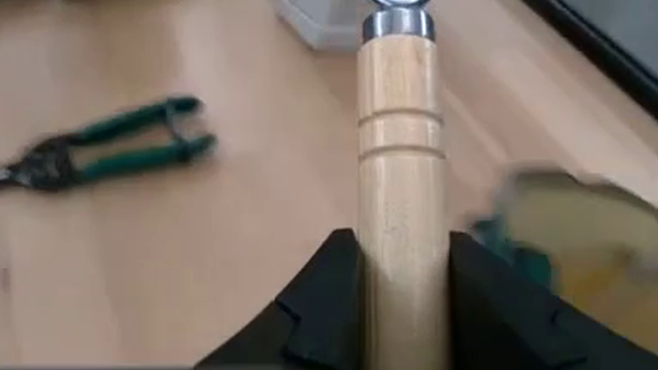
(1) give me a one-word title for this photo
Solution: tools
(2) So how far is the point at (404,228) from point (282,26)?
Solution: Just about 41.6 cm.
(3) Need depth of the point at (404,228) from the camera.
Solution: That's 9.3 cm.
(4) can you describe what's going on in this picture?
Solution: a dark gripper is holding a pale wooden handle with a shiny metal collar above a light wood surface. a green-handled hand tool lies off to the left, and there's a blurry yellowish object with some dark green beside it on the right. much of the background is out of focus.
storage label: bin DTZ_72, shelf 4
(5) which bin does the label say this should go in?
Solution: the label says it goes in bin DTZ_72.
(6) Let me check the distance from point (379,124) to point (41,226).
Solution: About 30.1 cm.
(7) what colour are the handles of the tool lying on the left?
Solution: dark green
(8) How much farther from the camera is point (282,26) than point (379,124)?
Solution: It's 37.9 cm deeper.
